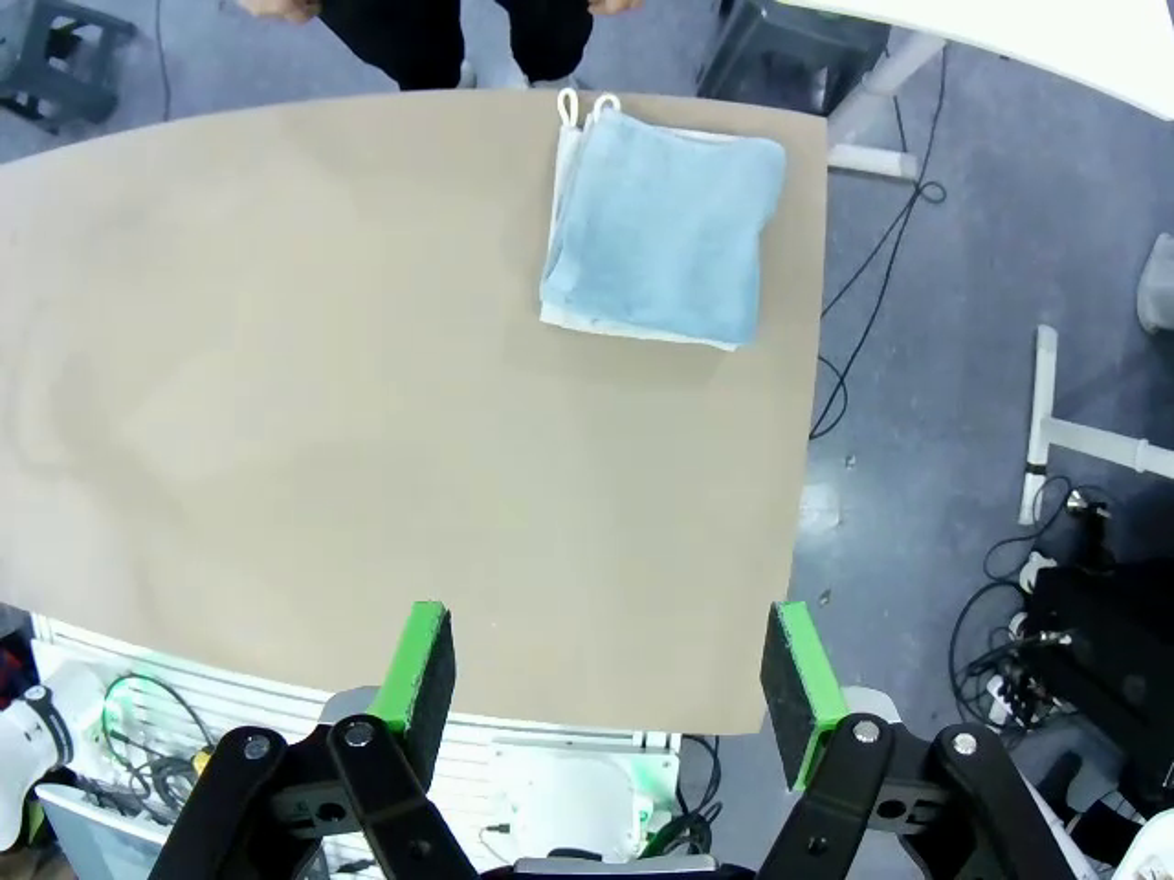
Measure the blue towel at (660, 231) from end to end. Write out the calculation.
Actual size ≈ 16.9 cm
Edge pixels: (557, 211), (759, 250)
Apparent size = √((759 − 557)² + (250 − 211)²) = 206 px
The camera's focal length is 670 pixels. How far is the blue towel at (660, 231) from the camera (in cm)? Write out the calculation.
Distance from the camera = focal length × actual size / apparent size = 670 × 16.9 / 206 = 55.0 cm
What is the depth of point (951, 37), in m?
0.518
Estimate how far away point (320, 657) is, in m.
0.631
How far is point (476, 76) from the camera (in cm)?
136.0
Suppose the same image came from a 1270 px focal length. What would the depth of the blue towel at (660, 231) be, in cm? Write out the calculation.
Distance from the camera = focal length × actual size / apparent size = 1270 × 16.9 / 206 = 104.2 cm
